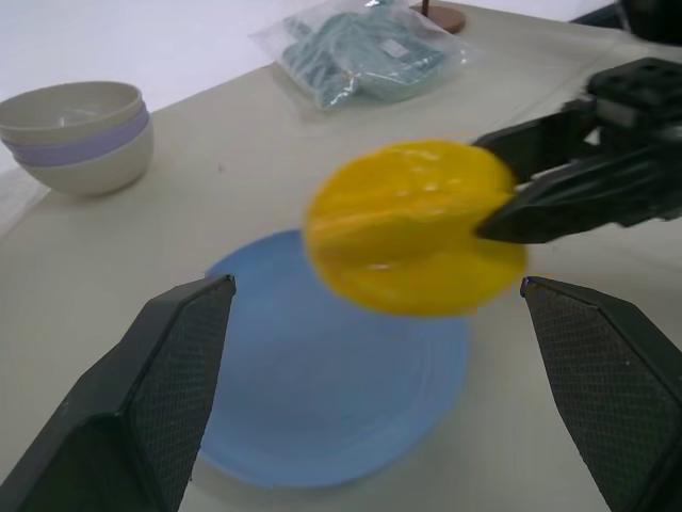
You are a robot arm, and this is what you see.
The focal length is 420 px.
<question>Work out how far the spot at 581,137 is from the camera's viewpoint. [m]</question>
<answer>0.193</answer>
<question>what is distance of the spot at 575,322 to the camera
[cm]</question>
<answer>8.1</answer>
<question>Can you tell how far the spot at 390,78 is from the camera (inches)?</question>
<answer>20.5</answer>
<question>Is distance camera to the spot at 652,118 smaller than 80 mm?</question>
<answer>no</answer>
